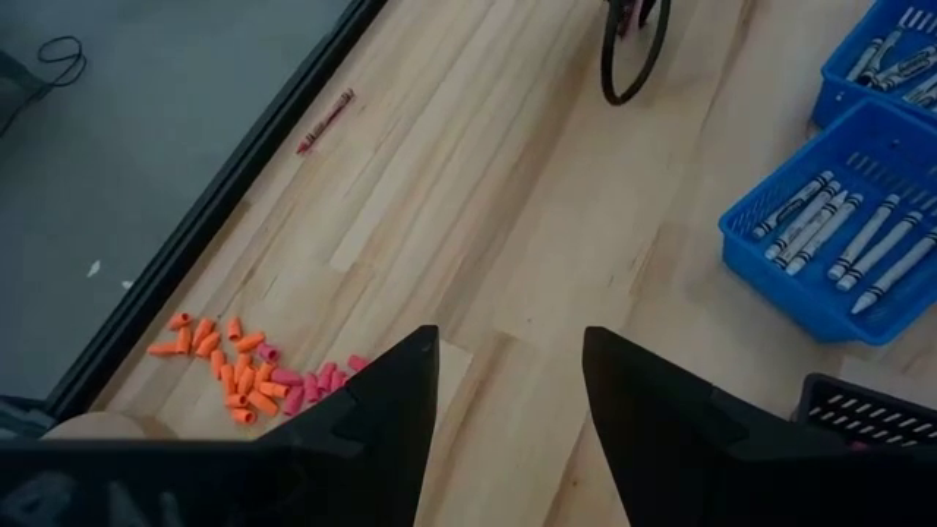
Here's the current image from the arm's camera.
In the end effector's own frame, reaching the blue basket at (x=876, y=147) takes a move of 28.6 cm to the right, 2.1 cm up and 25.8 cm forward.
